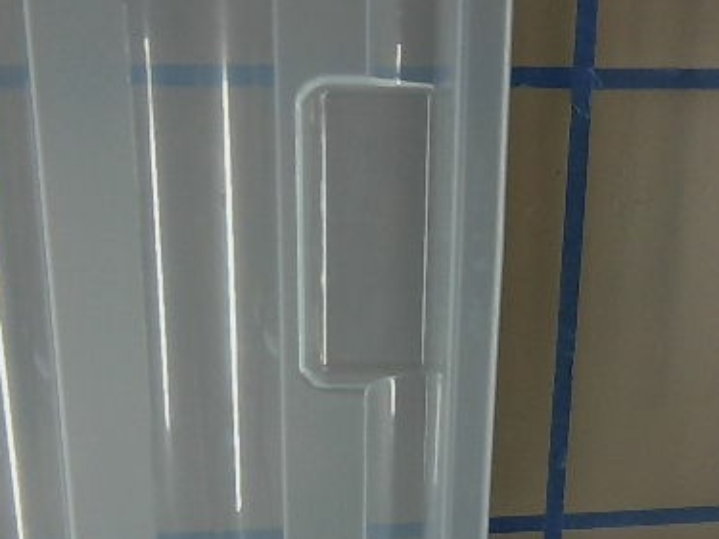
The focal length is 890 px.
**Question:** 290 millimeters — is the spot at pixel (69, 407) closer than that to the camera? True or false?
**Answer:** false

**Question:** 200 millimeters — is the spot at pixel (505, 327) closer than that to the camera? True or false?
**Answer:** false

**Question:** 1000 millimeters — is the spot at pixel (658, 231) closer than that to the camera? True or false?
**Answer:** true

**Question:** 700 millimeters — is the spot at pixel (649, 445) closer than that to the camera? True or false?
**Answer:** true

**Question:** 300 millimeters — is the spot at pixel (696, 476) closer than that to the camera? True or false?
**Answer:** false

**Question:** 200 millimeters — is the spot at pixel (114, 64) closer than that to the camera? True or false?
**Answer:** false

